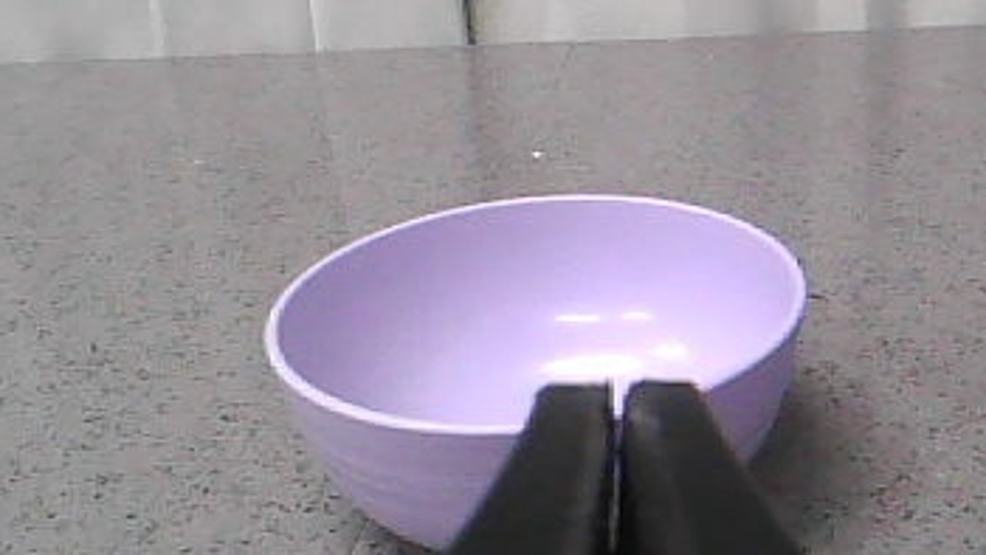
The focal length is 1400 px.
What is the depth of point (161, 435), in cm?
40.7
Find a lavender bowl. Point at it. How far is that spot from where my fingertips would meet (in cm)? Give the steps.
Where the fingertips would meet: pixel (617, 486), depth ≈ 12.0 cm
Lavender bowl: pixel (412, 347), depth ≈ 38.4 cm
Ahead = object depth - fingertip depth = 38.4 - 12.0 = 26.4 cm
Right of the fingertips ≈ -5.6 cm
Down from the fingertips ≈ 2.8 cm
Straight-line distance = √(ahead² + right² + down²) = √(26.4² + (-5.6)² + 2.8²) = 27.1 cm
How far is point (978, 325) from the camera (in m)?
0.440
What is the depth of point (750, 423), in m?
0.313
